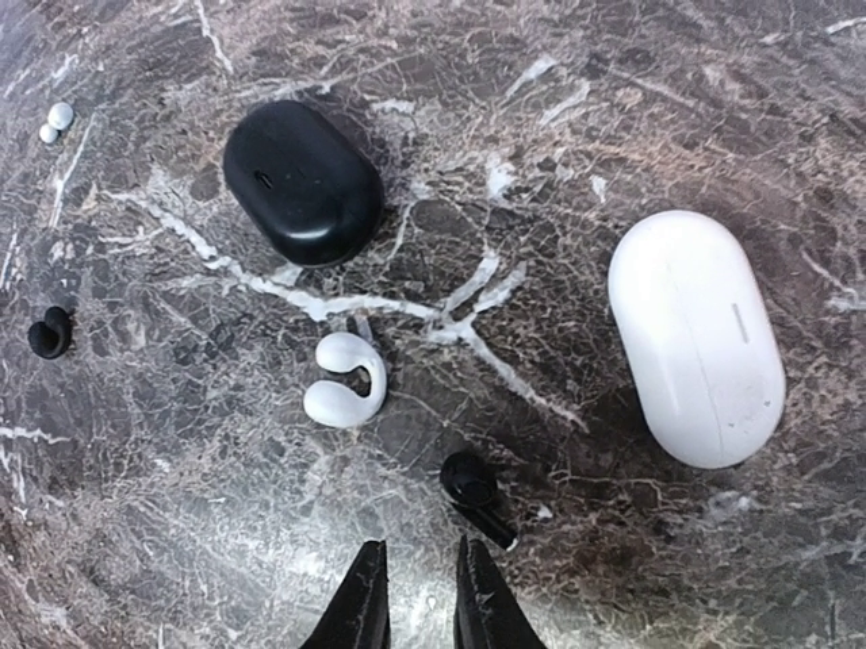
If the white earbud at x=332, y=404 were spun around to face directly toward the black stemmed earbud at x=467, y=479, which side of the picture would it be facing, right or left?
right
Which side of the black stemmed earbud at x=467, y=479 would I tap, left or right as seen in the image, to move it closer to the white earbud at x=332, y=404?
right
